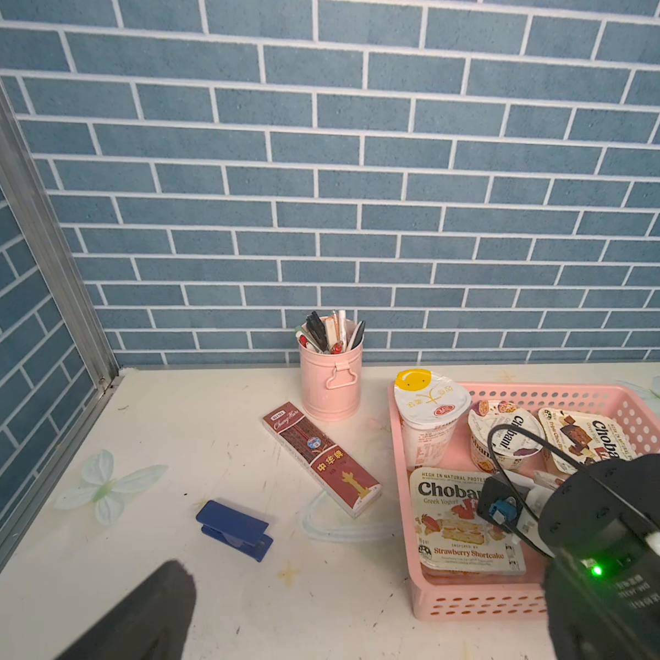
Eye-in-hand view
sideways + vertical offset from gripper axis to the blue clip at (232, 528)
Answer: 14.1cm to the left / 24.2cm down
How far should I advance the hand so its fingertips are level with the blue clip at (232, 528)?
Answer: 20.8cm
